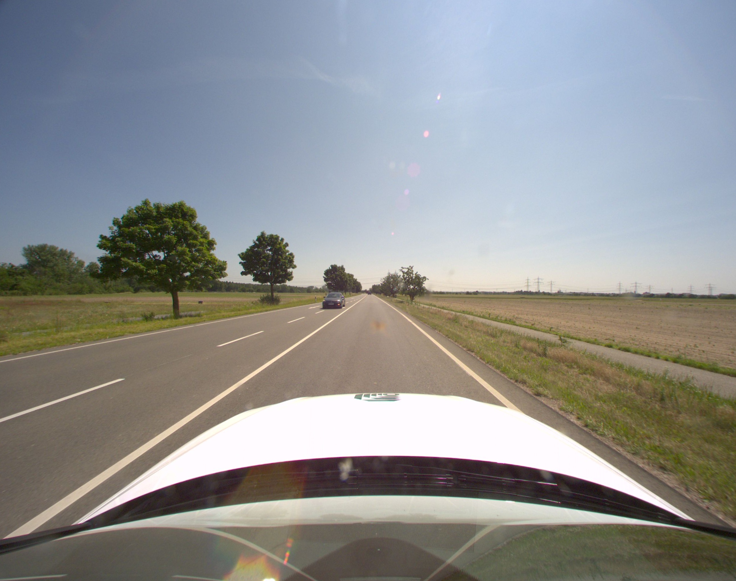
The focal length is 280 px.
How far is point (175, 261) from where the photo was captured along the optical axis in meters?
15.5

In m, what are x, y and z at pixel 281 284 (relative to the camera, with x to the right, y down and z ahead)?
(-10.64, -0.55, 31.87)

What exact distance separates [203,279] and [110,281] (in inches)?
172

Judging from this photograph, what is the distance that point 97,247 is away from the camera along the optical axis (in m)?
14.0

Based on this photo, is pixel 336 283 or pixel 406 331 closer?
pixel 406 331

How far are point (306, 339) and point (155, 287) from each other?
1172 cm

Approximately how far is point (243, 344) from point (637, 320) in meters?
34.7

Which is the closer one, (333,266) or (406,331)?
(406,331)

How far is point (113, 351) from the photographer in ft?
24.2

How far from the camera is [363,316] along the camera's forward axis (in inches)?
686

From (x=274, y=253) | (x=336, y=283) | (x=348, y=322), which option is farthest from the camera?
(x=336, y=283)

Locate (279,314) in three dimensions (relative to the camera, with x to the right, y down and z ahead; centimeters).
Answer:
(-668, 180, 1958)

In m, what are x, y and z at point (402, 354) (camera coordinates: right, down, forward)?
(0.70, 1.53, 6.45)

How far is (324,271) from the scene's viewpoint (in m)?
79.5

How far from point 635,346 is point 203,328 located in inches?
827

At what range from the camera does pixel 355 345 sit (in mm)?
7815

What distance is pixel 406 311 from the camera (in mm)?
20251

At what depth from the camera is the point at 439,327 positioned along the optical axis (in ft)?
35.7

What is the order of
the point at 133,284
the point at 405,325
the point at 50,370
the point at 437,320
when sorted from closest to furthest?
the point at 50,370 < the point at 405,325 < the point at 437,320 < the point at 133,284

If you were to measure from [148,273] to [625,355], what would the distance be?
75.1 feet

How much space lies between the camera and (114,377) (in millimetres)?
4979

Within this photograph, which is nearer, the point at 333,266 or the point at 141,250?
the point at 141,250

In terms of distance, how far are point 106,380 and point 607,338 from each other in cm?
2172
